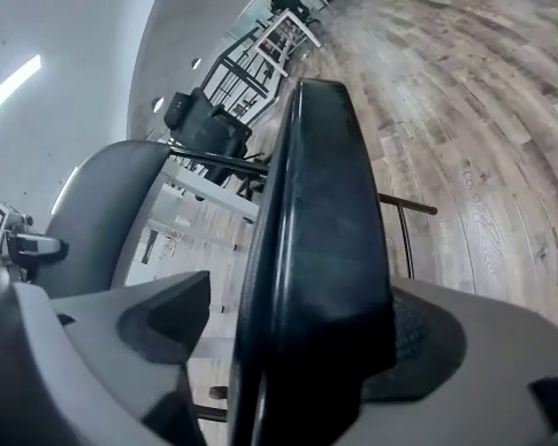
- Need to know the nearer one: the surface at (423, 273) or the surface at (178, 100). Reply in plain English.
- Between the surface at (178, 100) and the surface at (423, 273), the nearer to the camera turns out to be the surface at (423, 273).
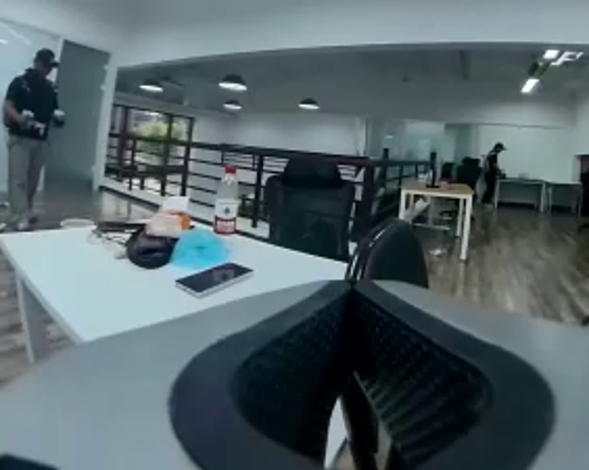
- Need to know the nearer one: the surface at (583, 249) or the surface at (527, 138). Reply in plain English.
- Between the surface at (527, 138) and the surface at (583, 249), the nearer to the camera turns out to be the surface at (583, 249).
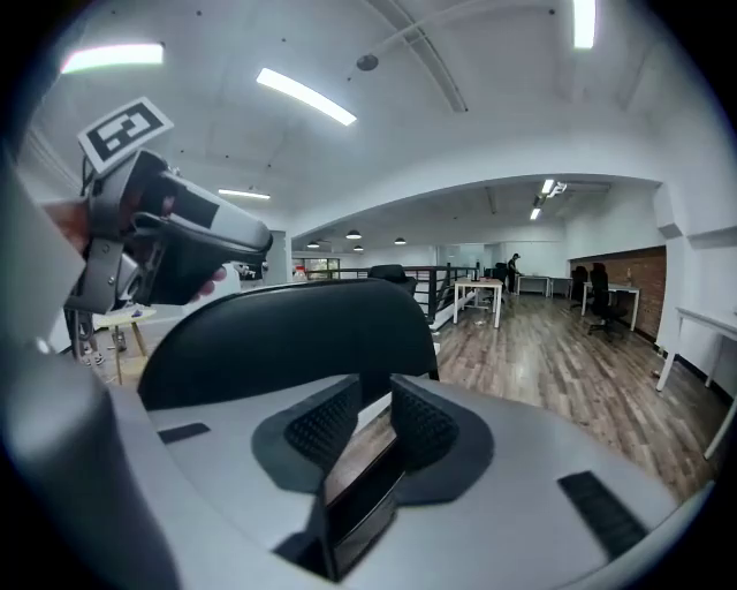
- Need to know the nearer one: the surface at (352, 193) or the surface at (506, 357). Reply in plain English.
- Between the surface at (506, 357) and the surface at (352, 193), the nearer to the camera turns out to be the surface at (506, 357).
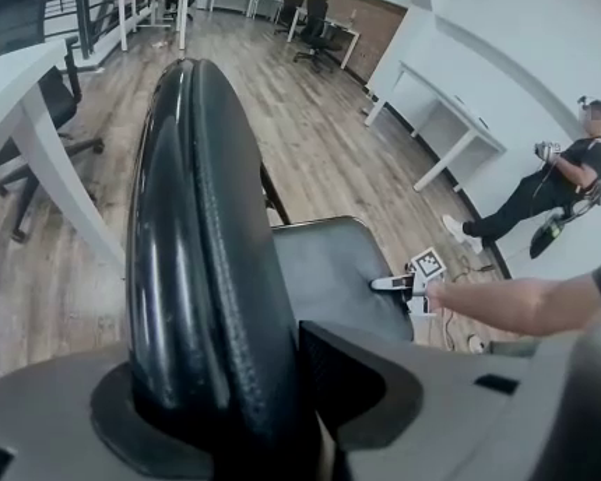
- Need to know the nearer one: the surface at (403, 77) or the surface at (387, 167). Reply in plain English.
- Between the surface at (387, 167) and the surface at (403, 77), the nearer to the camera turns out to be the surface at (387, 167).
